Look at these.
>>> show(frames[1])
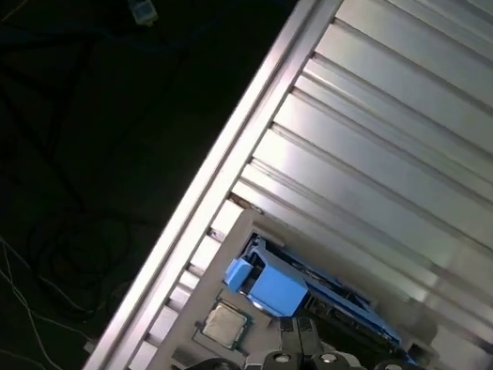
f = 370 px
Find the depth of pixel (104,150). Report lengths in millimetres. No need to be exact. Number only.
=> 1235
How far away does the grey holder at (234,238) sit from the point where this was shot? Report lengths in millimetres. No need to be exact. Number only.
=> 352
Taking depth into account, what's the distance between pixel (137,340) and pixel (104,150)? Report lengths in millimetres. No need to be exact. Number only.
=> 978
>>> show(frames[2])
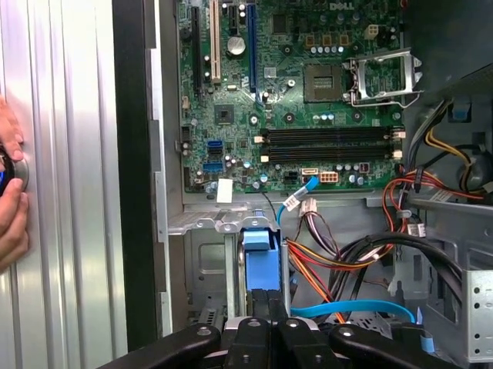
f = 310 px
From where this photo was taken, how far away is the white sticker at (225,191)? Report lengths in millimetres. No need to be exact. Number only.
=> 284
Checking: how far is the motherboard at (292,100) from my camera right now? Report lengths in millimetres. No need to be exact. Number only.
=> 338
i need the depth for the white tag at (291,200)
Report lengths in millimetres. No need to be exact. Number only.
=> 293
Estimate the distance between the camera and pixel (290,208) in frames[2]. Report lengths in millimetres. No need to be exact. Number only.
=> 290
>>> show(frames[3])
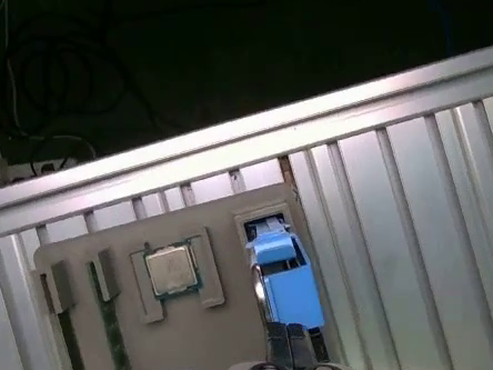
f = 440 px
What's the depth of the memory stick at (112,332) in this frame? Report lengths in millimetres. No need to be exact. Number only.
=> 322
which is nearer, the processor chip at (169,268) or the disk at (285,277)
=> disk
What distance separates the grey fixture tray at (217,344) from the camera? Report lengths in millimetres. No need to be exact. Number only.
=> 337
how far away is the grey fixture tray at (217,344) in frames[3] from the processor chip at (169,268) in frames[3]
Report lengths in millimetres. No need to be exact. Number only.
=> 70
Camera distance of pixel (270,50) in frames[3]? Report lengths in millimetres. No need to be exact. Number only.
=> 1182
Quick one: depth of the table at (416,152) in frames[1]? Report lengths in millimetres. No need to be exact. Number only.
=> 354
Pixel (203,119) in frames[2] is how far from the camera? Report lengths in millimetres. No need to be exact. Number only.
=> 340
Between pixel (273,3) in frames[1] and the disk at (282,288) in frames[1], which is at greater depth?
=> pixel (273,3) in frames[1]
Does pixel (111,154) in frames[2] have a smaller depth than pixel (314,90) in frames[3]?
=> yep
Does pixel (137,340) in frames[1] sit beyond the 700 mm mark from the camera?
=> nope
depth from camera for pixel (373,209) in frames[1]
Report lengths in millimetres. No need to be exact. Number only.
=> 354
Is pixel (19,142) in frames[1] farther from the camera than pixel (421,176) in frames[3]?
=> yep
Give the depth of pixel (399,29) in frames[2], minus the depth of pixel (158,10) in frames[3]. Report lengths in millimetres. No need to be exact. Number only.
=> -848
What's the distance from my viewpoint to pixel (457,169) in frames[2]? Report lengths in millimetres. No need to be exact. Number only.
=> 346
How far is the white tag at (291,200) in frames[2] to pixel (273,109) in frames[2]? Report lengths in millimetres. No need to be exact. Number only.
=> 111
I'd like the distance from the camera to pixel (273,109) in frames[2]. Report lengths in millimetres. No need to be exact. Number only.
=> 339
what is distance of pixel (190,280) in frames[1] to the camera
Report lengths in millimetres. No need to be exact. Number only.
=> 361
